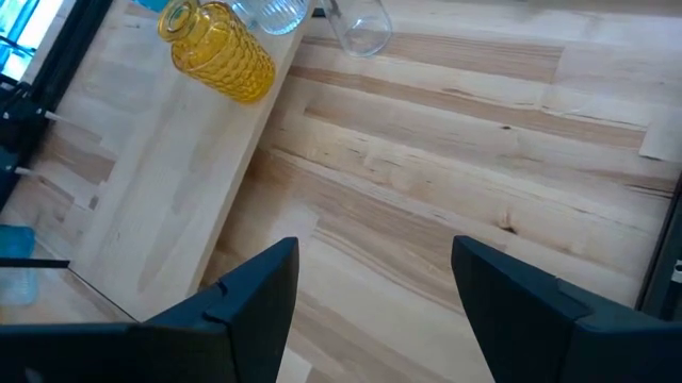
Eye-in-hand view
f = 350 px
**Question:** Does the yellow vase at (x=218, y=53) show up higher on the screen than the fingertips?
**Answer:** Yep.

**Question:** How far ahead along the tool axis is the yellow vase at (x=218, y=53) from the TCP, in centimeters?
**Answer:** 22.4 cm from the fingertips.

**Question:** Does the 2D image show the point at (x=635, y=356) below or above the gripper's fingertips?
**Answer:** In the 2D image, the point at (x=635, y=356) is below the gripper's fingertips.

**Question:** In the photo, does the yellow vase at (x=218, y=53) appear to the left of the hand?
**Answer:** yep

